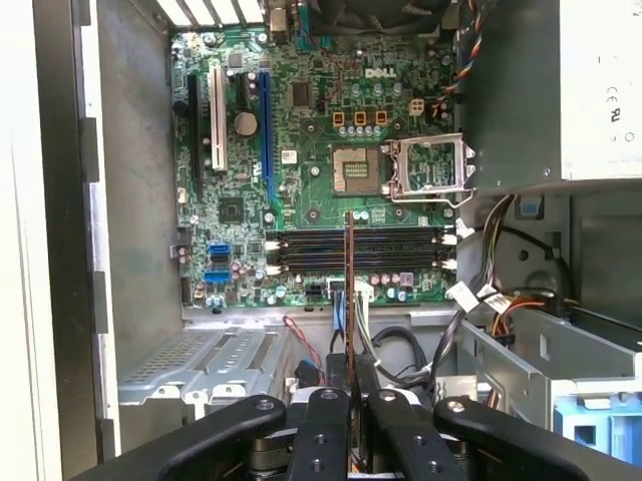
Question: Point (90, 271) further away than point (272, 177)? Reply YES or NO.
Answer: NO

Question: Point (279, 204) or point (319, 414): which one is farther away from the camera?
Answer: Point (279, 204), by depth.

Question: Point (328, 176) or point (608, 419), which one's closer?
Answer: It's point (608, 419).

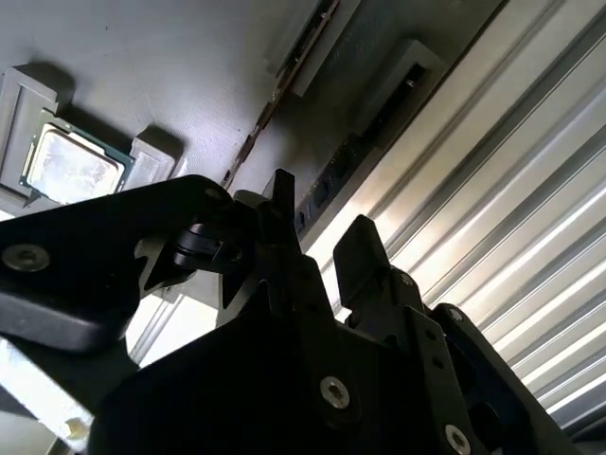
Question: Point (413, 324) further away than point (90, 172)? Reply YES or NO.
Answer: NO

Question: Point (594, 119) or point (517, 292): which one is farther away from the camera?
Answer: Point (517, 292), by depth.

Question: Point (567, 182) or point (545, 62), which one's closer?
Answer: It's point (545, 62).

